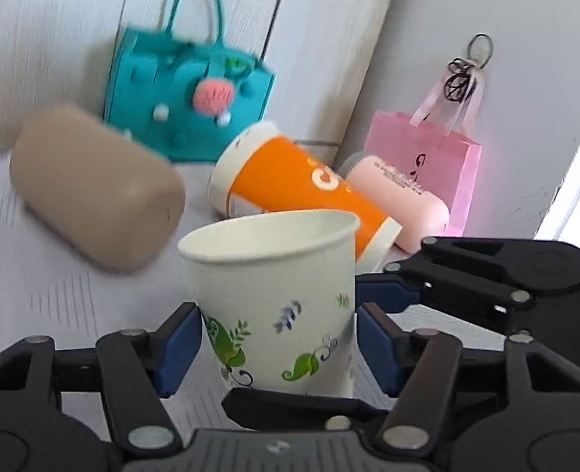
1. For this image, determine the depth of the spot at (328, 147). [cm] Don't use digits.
One hundred twenty-seven centimetres.
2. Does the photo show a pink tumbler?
Yes.
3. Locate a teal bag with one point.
(189, 89)
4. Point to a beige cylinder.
(96, 194)
